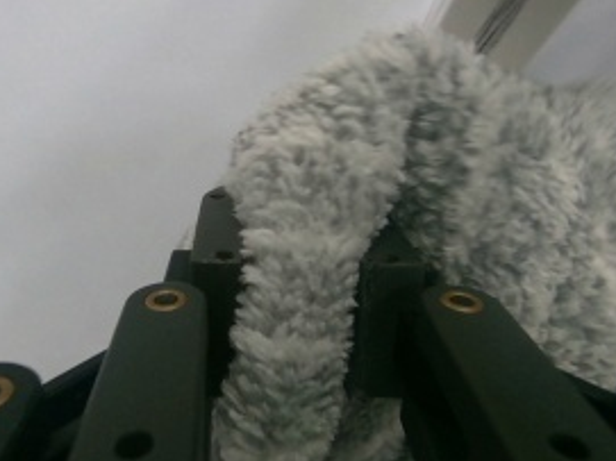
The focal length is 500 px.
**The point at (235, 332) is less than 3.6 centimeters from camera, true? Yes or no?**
No.

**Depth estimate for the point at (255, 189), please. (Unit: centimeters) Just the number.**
8.8

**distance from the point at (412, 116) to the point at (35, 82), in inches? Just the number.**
5.8

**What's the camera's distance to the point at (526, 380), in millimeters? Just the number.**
64

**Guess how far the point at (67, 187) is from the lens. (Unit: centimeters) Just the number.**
15.9

